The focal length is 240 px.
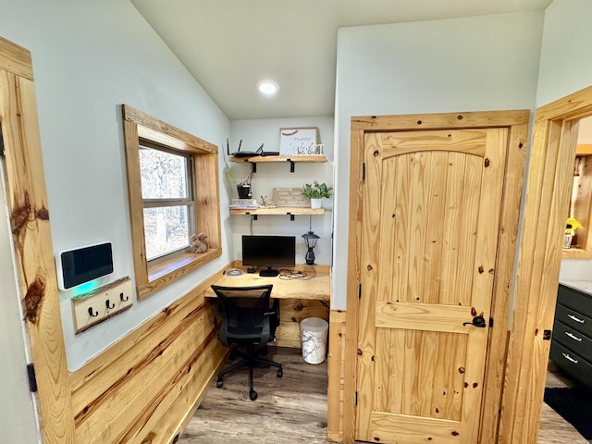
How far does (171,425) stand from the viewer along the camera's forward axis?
1604 millimetres

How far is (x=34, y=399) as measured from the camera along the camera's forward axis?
85cm

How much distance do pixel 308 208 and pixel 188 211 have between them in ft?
3.87

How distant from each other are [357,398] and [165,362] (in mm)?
1288

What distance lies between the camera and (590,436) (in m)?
1.61

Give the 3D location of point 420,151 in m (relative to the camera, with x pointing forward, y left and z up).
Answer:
(1.37, -0.72, 0.41)

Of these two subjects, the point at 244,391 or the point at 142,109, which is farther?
the point at 244,391

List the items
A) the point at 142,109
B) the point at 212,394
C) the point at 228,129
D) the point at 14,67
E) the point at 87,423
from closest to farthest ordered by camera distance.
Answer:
the point at 14,67
the point at 87,423
the point at 142,109
the point at 212,394
the point at 228,129

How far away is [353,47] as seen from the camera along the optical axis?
136 centimetres

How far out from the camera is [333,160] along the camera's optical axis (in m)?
2.48

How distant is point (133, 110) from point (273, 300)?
6.53 feet

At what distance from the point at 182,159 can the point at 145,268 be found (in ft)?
3.73

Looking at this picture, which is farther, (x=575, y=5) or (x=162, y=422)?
(x=162, y=422)

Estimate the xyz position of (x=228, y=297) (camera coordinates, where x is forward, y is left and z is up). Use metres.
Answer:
(1.92, 0.55, -0.61)

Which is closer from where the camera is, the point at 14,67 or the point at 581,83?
the point at 14,67

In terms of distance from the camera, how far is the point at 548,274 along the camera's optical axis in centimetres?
127

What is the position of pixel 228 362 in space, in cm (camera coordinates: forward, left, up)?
(243, 69, -144)

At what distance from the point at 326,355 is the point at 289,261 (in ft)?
3.48

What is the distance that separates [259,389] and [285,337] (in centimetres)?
64

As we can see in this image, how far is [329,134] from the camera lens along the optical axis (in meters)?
2.49

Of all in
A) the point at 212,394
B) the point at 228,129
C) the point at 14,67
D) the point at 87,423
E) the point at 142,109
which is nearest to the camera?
the point at 14,67

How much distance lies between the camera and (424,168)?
138 centimetres

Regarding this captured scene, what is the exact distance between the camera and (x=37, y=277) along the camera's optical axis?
0.83 metres
